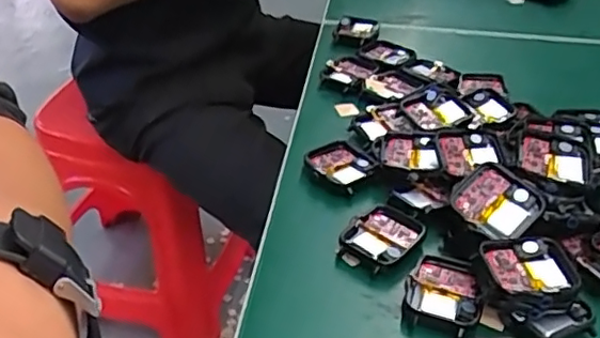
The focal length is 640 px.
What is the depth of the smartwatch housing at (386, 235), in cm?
35.6
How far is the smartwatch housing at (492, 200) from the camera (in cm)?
34.3
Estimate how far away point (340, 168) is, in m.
0.406
